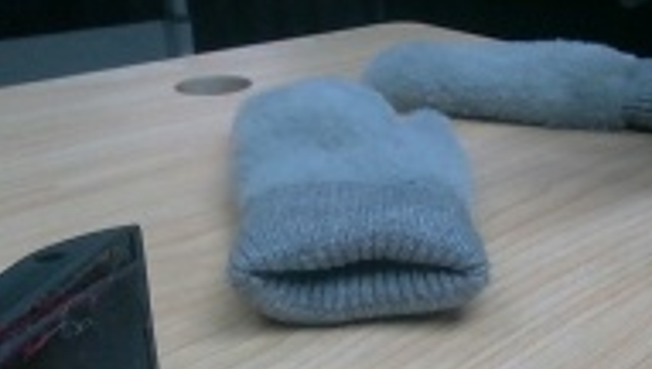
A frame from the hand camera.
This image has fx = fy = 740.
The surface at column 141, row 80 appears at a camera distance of 532mm.
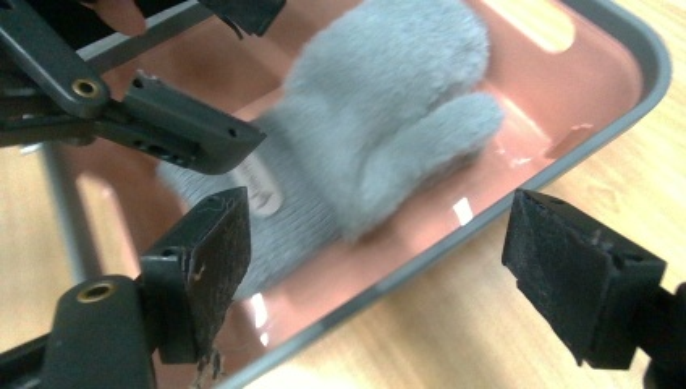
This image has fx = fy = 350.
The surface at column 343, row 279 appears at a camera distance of 216mm.
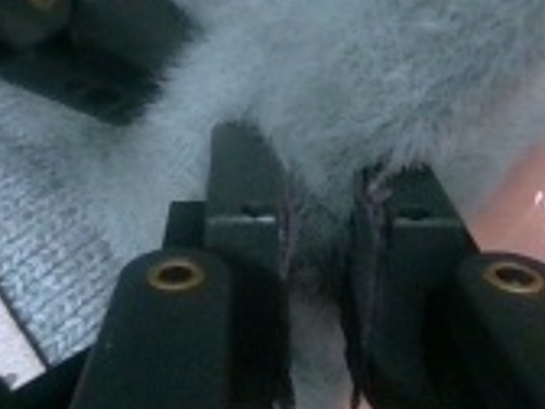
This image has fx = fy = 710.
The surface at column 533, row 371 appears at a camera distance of 59mm.
